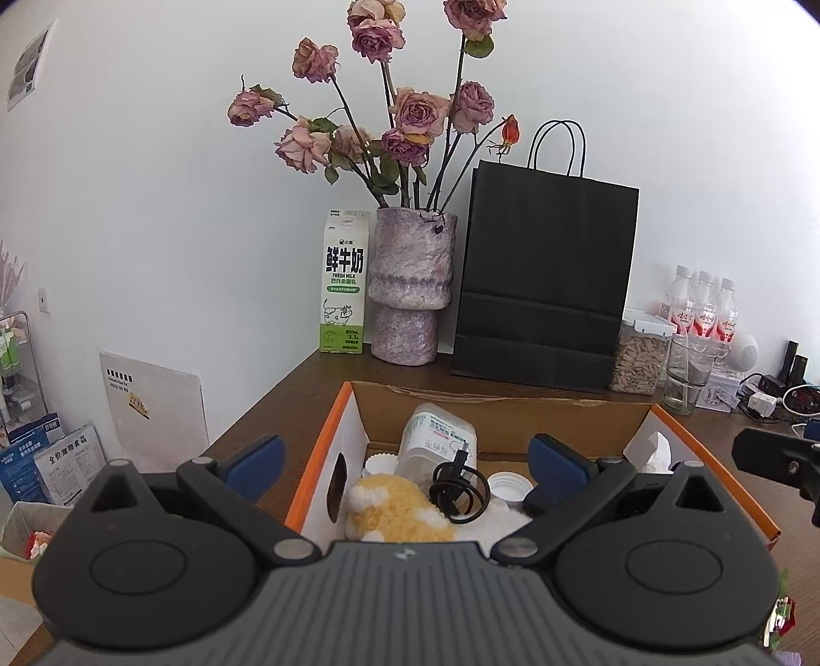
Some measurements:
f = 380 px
A gripper closing on the milk carton at column 346, row 232 needs an opening of about 2.8 inches.
Of the milk carton at column 346, row 232 and the yellow plush toy at column 388, row 510, the one farther from the camera is the milk carton.
End to end, the milk carton at column 346, row 232 spans about 9.3 inches.
The milk carton at column 346, row 232 and the yellow plush toy at column 388, row 510 are 18.4 inches apart.
